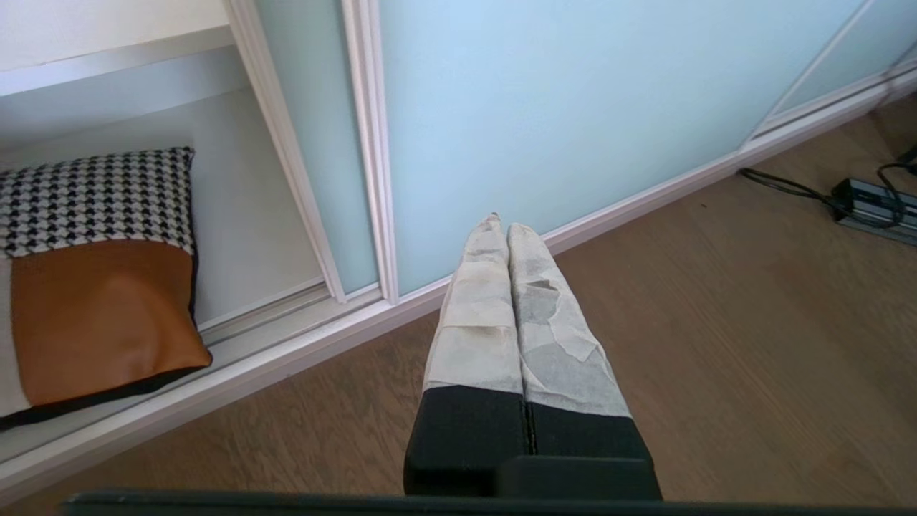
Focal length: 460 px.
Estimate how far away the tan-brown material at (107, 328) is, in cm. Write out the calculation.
Actual size ≈ 19.1 cm
Edge pixels: (92, 244), (118, 386)
Size in the image = √((118 − 92)² + (386 − 244)²) = 144 px
Distance from the camera = focal length × actual size / size in the image = 460 × 19.1 / 144 = 61.0 cm
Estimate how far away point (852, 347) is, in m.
0.90
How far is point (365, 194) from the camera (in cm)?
54.8
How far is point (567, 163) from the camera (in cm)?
66.2
